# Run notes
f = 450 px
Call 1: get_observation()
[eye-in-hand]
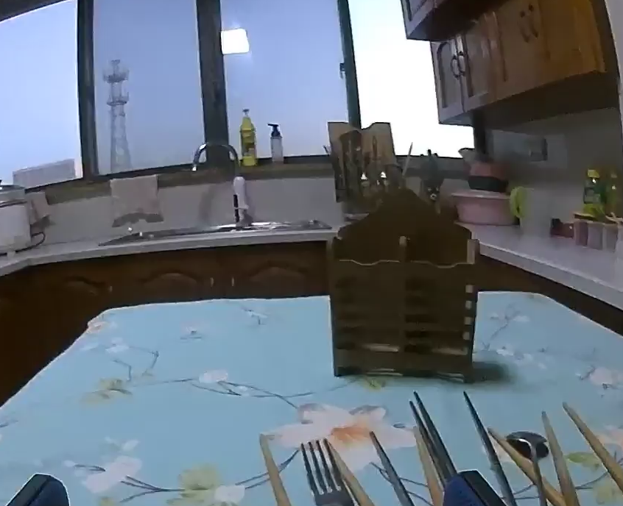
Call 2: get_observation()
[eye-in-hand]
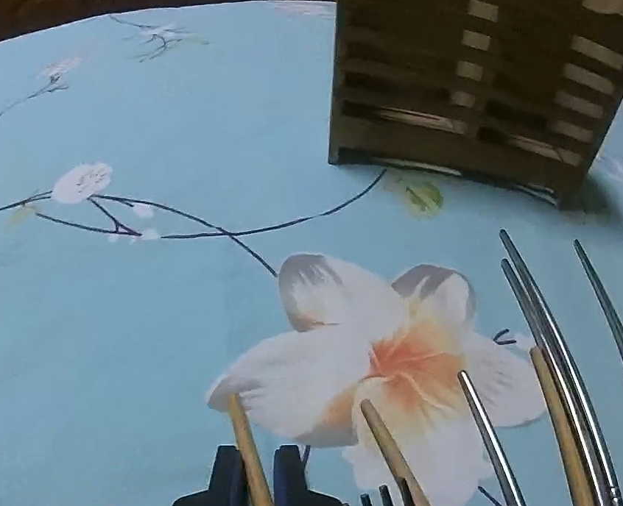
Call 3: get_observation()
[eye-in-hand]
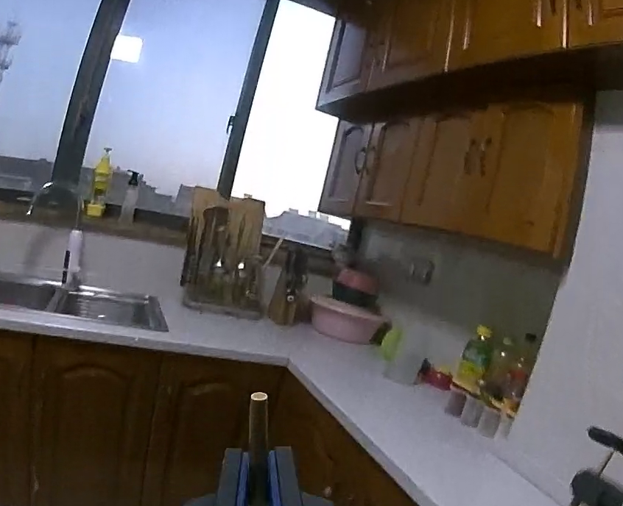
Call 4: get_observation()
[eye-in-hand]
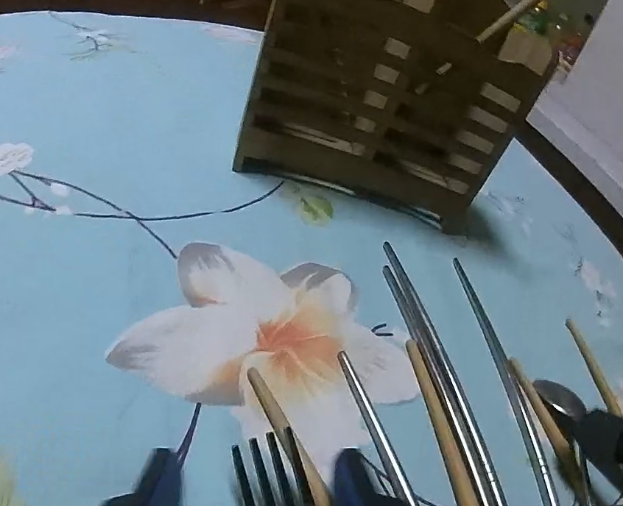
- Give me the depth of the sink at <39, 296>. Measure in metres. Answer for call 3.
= 1.25
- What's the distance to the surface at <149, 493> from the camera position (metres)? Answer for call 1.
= 0.25
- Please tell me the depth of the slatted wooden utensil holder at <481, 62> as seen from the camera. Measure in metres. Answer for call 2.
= 0.18
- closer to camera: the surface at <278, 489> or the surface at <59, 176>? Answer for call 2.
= surface at <278, 489>
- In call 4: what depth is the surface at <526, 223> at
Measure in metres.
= 0.35
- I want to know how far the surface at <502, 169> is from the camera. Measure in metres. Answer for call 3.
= 1.06
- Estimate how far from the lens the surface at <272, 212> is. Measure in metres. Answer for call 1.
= 1.99
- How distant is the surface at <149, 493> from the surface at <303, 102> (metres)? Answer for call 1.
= 2.09
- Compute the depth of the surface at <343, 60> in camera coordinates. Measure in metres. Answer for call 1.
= 2.14
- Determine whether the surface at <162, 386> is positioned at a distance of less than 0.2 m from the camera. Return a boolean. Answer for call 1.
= False
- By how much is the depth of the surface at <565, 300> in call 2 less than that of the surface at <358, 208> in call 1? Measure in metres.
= 1.68
